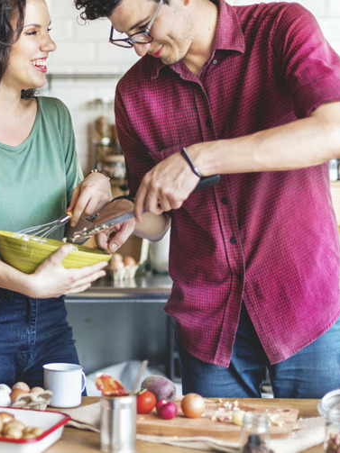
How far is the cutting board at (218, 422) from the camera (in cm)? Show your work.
Edges: (136, 419), (298, 419)
Actual size ≈ 34.5 cm
Size in the image = 298 - 136 = 162 px
Focal length ≈ 720 px
Depth = focal length · actual size / size in the image = 720 · 34.5 / 162 = 153.3 cm
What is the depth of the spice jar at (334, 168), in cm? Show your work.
Edges: (333, 159), (334, 181)
Actual size ≈ 11.9 cm
Size in the image = √((334 - 333)² + (181 - 159)²) = 22 px
Depth = focal length · actual size / size in the image = 720 · 11.9 / 22 = 389.5 cm
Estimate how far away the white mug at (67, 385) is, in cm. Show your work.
Edges: (64, 363), (64, 408)
Actual size ≈ 10.8 cm
Size in the image = 408 - 363 = 45 px
Depth = focal length · actual size / size in the image = 720 · 10.8 / 45 = 172.8 cm
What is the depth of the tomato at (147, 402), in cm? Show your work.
Edges: (145, 389), (145, 414)
Actual size ≈ 5.6 cm
Size in the image = 414 - 389 = 25 px
Depth = focal length · actual size / size in the image = 720 · 5.6 / 25 = 161.3 cm
